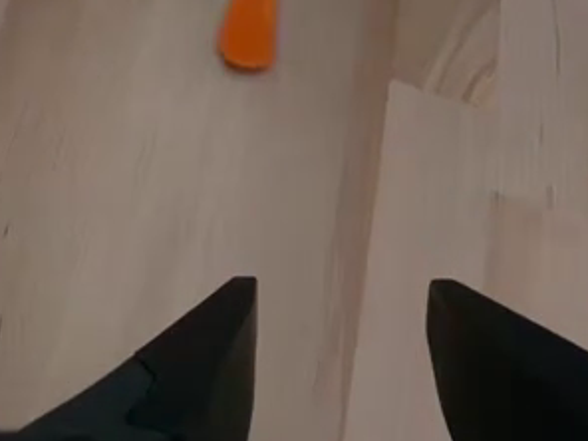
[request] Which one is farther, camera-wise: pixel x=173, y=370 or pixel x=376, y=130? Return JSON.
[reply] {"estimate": "pixel x=376, y=130"}
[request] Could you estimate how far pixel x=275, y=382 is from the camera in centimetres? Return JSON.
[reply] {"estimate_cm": 20.4}
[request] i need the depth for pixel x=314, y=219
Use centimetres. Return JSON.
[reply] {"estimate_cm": 22.4}
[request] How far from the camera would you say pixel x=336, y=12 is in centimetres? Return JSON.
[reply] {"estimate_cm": 25.1}
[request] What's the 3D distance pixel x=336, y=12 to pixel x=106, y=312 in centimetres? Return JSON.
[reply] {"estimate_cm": 14.3}
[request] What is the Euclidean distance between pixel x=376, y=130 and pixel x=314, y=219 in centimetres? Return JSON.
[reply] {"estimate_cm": 4.5}
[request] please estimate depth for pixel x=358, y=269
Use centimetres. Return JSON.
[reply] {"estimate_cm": 22.3}
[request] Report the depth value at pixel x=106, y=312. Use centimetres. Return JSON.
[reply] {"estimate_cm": 19.5}
